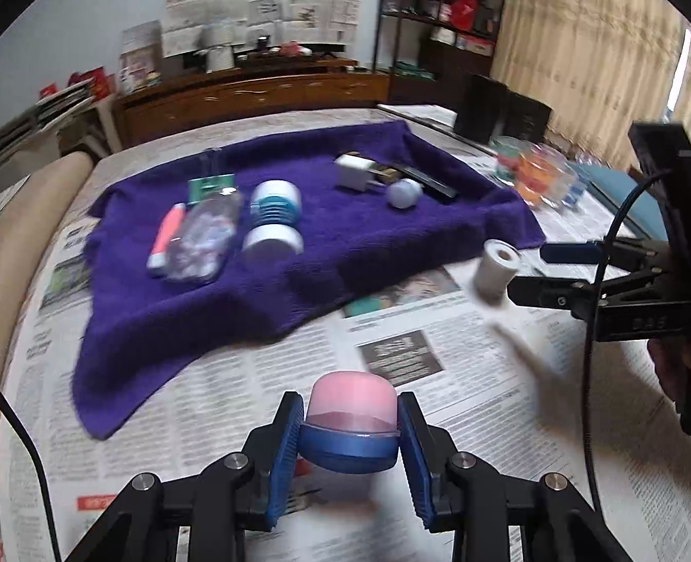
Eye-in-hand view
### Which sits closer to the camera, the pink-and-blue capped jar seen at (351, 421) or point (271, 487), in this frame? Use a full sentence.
Of the pink-and-blue capped jar seen at (351, 421) and point (271, 487), the camera is closer to point (271, 487).

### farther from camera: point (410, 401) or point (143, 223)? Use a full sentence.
Comparing point (410, 401) with point (143, 223), the object at greater depth is point (143, 223).

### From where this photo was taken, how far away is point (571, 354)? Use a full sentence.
Relative to the camera, point (571, 354) sits at a depth of 178 mm.

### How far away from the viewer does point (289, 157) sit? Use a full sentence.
In camera coordinates, point (289, 157) has a depth of 326 mm.

